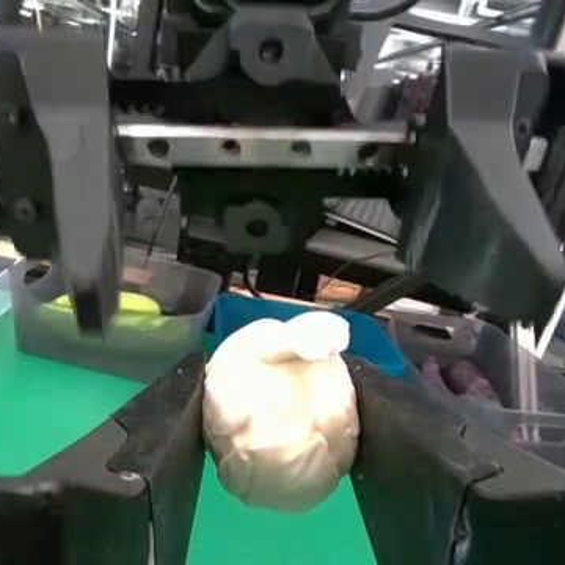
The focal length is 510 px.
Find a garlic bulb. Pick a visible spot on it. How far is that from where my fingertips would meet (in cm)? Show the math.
Where the fingertips would meet: pixel (279, 376), depth ≈ 11.0 cm
Garlic bulb: pixel (281, 422), depth ≈ 8.7 cm
Forward = object depth − fingertip depth = 8.7 − 11.0 = -2.3 cm
Right of the fingertips ≈ -0.2 cm
Down from the fingertips ≈ 0.4 cm
Straight-line distance = √(forward² + right² + down²) = √((-2.3)² + (-0.2)² + 0.4²) = 2.3 cm
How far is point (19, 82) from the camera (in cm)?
12.1
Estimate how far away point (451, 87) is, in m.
0.125
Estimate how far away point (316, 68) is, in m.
0.142
